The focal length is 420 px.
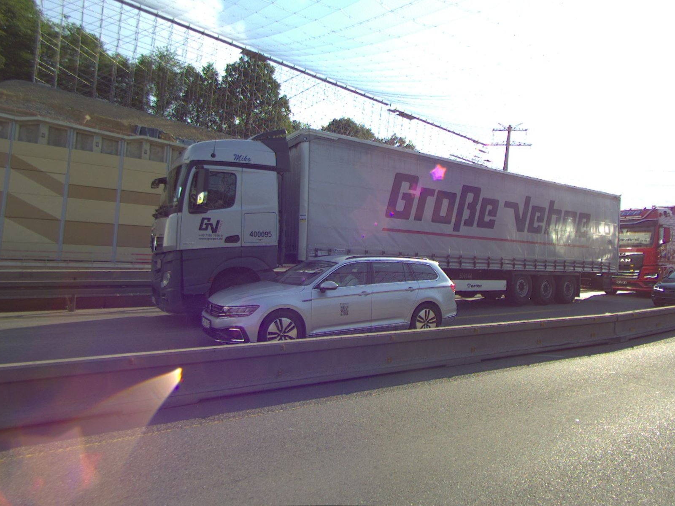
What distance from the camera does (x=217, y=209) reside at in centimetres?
809

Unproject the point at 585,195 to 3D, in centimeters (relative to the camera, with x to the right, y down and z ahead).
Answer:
(893, -199, 1516)

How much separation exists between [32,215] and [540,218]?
4664 centimetres

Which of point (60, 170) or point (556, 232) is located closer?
point (556, 232)

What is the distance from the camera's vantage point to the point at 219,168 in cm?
817

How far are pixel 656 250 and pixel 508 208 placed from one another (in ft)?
31.4

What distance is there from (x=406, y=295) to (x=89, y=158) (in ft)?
159

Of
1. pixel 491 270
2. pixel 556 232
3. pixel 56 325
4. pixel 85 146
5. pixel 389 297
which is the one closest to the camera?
pixel 389 297

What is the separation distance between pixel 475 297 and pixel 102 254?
3863cm

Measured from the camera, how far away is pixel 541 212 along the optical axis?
1371 cm

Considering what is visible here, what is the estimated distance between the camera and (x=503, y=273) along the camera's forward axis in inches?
516

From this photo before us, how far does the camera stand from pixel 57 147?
4336 cm

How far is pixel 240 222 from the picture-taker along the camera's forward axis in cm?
834

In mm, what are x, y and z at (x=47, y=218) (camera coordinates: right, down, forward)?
(-29735, -3412, 42099)

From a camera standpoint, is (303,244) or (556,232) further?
(556,232)

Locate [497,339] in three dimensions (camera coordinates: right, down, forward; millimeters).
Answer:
(2432, 1267, 6364)

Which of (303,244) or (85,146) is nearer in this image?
(303,244)

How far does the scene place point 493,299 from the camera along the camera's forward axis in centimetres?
1389

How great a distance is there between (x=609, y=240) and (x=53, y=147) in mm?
49547

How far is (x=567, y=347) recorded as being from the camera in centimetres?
691

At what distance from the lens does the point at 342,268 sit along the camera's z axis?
8.31m

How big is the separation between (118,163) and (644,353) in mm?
50865

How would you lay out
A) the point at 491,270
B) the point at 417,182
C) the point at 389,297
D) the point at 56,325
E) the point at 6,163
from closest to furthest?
the point at 389,297 < the point at 56,325 < the point at 417,182 < the point at 491,270 < the point at 6,163
